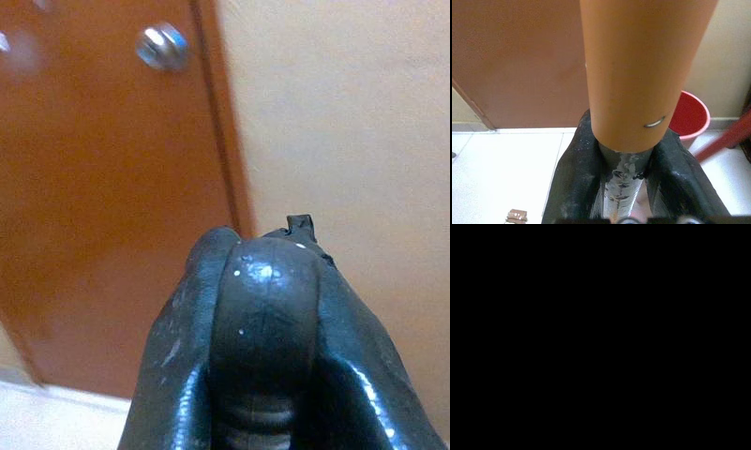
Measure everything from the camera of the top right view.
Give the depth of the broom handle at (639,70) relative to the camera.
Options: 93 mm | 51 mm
51 mm
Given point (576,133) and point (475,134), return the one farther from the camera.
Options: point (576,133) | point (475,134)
point (475,134)
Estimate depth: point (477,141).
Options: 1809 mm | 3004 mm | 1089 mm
1089 mm
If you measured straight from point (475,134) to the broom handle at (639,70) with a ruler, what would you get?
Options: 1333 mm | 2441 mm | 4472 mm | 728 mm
1333 mm
